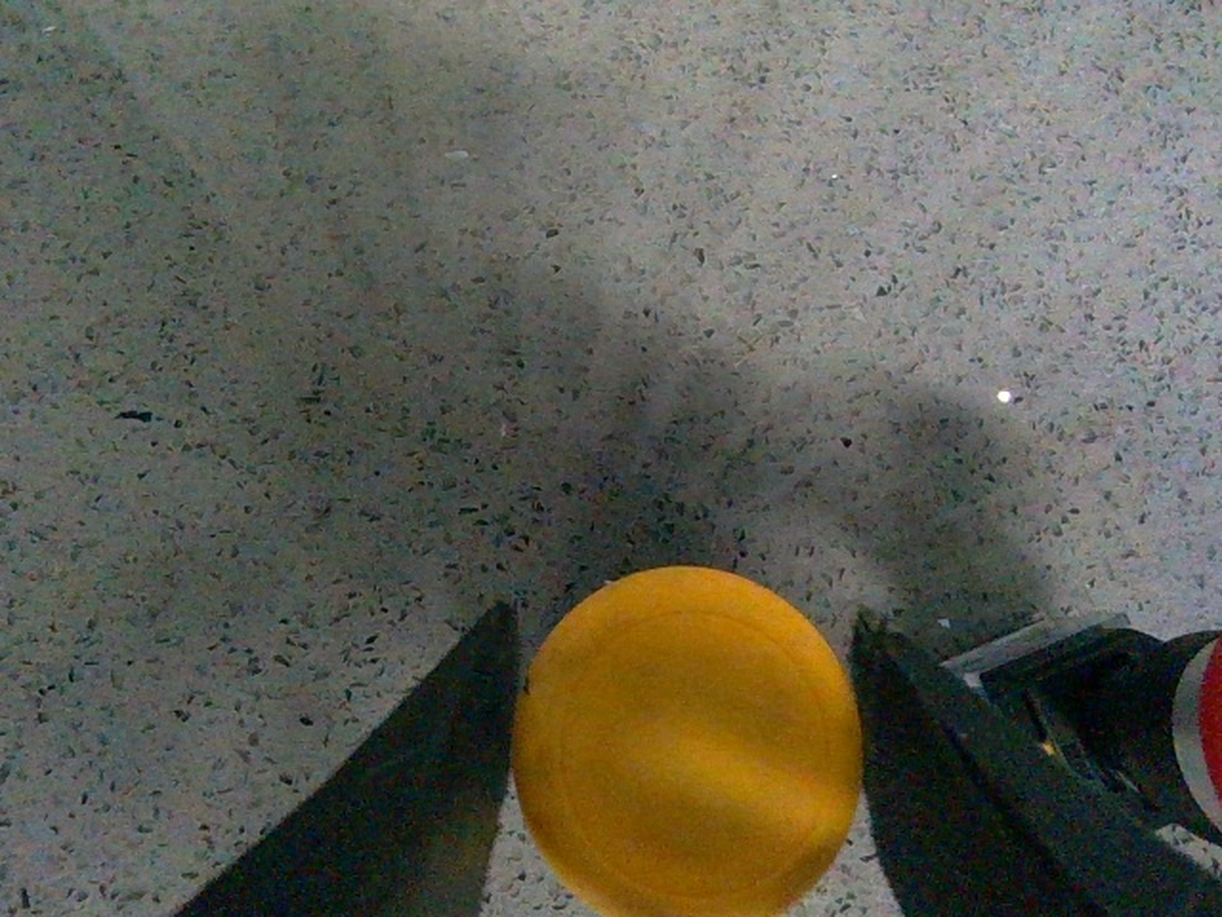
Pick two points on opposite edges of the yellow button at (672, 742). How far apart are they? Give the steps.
Actual size ~ 3.8 cm
Edge pixels: (514, 742), (860, 742)
Apparent size = 860 - 514 = 346 px
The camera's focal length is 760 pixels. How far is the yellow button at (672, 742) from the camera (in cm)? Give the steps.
Distance = focal length * actual size / apparent size = 760 * 3.8 / 346 = 8.3 cm
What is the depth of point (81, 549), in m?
0.151
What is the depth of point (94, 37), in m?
0.190
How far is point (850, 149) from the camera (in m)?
0.195
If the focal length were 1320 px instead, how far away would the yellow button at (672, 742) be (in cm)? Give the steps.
Distance = focal length * actual size / apparent size = 1320 * 3.8 / 346 = 14.5 cm
